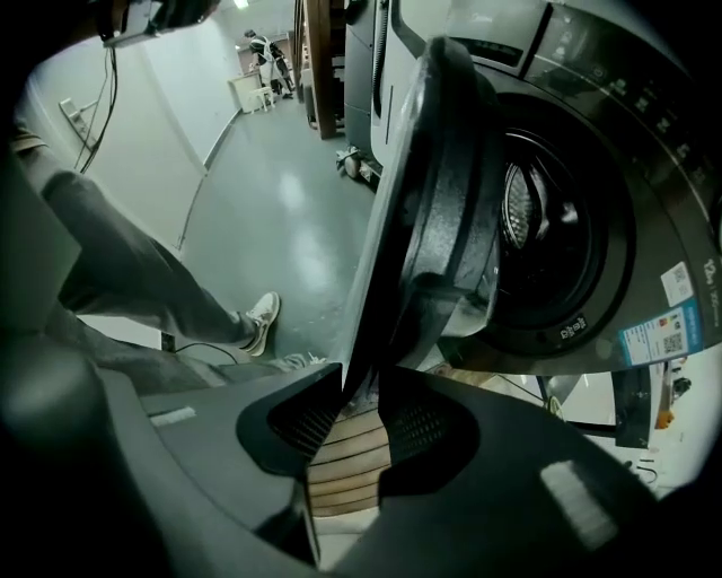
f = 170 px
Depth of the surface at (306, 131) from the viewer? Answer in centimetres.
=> 137.0
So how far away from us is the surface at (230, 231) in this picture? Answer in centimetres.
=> 85.2
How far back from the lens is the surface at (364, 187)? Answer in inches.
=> 38.6
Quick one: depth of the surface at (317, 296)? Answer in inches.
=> 28.1
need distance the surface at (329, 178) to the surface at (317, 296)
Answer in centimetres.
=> 81.1
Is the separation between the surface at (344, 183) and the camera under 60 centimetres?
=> No.
